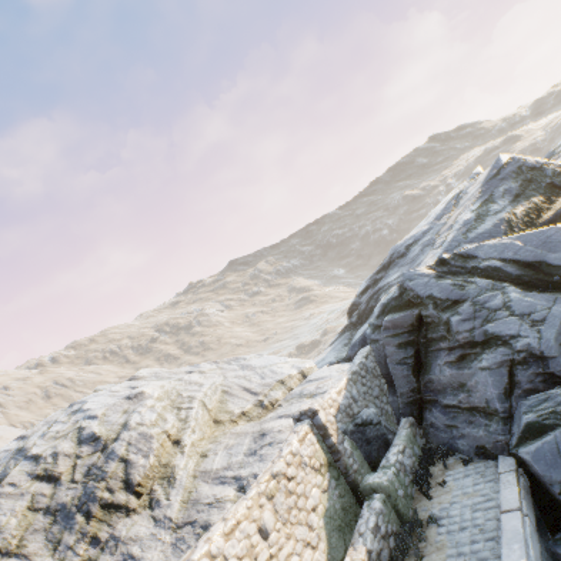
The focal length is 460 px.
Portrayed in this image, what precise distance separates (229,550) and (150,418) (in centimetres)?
934

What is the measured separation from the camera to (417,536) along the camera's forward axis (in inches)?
356

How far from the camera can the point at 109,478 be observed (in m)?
12.3

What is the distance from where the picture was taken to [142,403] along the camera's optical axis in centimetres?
1649

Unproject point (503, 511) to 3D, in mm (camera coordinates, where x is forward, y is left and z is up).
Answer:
(8273, -4197, -4409)

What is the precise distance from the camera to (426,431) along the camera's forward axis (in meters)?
13.2

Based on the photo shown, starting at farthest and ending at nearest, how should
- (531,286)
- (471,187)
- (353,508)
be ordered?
(471,187)
(531,286)
(353,508)

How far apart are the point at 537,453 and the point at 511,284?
456 cm

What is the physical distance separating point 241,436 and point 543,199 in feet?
46.5

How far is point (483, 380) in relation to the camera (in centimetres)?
1075

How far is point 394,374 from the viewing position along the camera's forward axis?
1358 cm

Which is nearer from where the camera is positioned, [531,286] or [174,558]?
[174,558]

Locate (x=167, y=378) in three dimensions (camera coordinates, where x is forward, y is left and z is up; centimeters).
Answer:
(2146, 548, -489)

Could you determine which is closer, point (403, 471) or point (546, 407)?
point (546, 407)

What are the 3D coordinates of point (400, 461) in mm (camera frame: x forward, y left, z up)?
(11072, -2999, -4613)

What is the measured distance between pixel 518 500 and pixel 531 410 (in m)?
2.05

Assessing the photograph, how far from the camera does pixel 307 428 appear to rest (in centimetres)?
1001

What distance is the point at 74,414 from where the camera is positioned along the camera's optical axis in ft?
58.2

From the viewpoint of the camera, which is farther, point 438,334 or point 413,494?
point 438,334

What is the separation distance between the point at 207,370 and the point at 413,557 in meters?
14.7

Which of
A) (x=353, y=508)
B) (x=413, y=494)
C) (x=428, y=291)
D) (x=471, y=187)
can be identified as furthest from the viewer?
(x=471, y=187)

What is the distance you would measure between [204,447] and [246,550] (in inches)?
299

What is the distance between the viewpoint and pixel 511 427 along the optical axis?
10.0m
